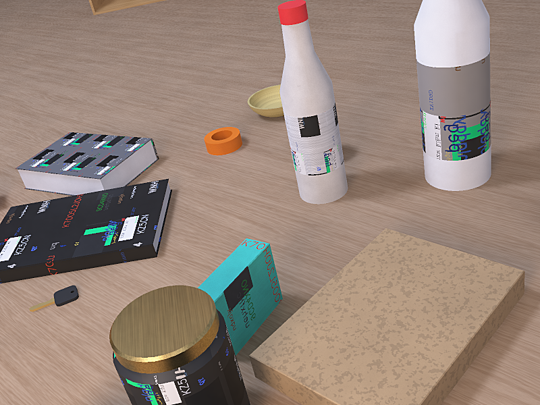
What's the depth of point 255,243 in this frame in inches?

23.2 inches

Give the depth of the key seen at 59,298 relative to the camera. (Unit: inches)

27.1 inches

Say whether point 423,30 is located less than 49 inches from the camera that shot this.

yes

